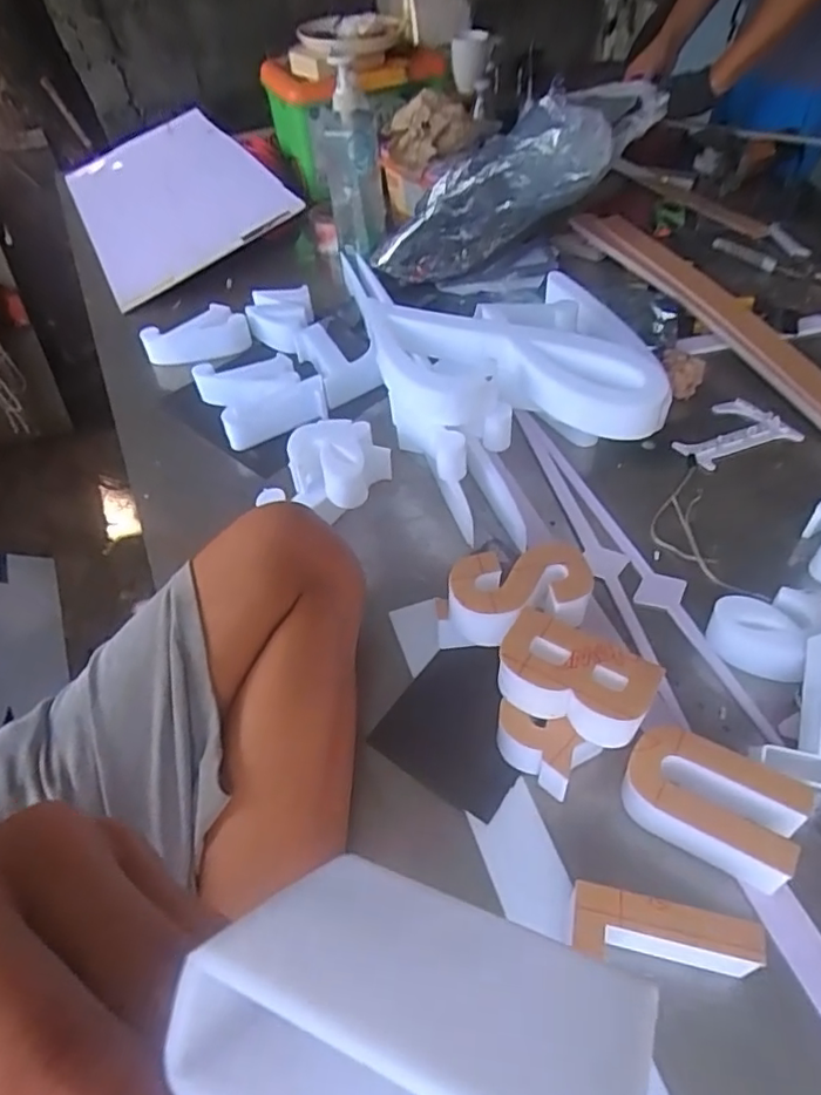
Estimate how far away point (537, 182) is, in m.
0.858
